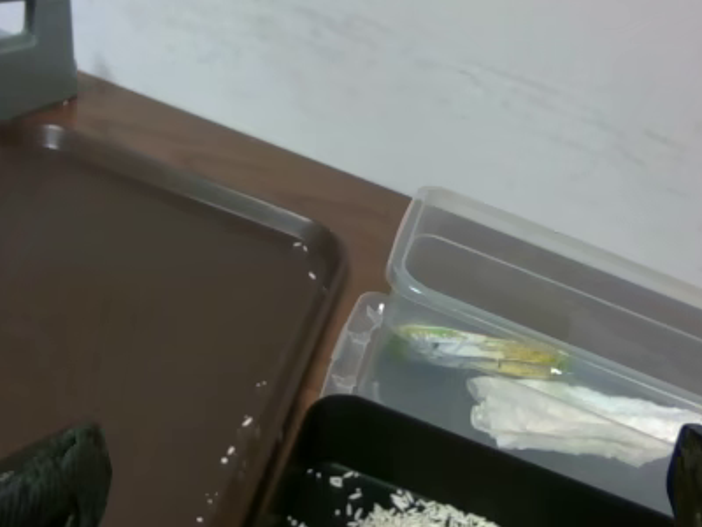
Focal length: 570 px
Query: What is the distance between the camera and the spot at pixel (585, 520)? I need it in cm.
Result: 28.2 centimeters
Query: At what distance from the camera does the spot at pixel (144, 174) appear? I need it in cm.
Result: 47.9 centimeters
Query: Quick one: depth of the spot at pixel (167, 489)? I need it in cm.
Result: 25.8 centimeters
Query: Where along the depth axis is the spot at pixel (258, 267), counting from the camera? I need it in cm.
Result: 42.3 centimeters
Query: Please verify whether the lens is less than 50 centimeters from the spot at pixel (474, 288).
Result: yep
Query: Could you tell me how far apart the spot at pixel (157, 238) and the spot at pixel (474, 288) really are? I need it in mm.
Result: 228 millimeters
